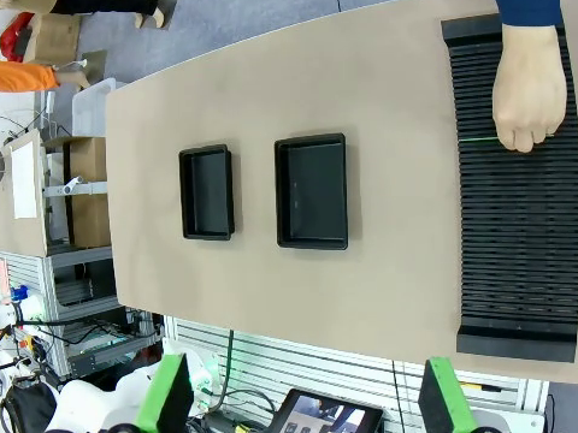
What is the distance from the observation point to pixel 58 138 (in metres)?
2.20

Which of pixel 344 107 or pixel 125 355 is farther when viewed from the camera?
pixel 125 355

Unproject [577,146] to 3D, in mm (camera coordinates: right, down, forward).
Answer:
(385, -101, 484)

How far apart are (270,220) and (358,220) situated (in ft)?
0.60

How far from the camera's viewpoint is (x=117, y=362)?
92.85 inches

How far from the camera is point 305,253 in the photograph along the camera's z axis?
77.3cm

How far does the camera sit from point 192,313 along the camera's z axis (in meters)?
0.97

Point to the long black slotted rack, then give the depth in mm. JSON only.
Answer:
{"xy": [515, 211], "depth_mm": 540}

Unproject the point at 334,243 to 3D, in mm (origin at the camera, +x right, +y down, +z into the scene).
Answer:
(75, 45, 712)

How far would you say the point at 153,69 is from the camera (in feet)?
7.57

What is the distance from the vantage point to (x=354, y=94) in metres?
0.69

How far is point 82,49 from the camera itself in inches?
111.31

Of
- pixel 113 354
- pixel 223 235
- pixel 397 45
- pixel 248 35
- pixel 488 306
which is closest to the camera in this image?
pixel 488 306

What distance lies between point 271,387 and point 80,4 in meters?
2.02

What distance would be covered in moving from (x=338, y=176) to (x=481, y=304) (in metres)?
0.31

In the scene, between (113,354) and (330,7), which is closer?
(330,7)

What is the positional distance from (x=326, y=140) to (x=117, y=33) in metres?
2.44

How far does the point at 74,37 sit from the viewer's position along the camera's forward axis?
9.339ft
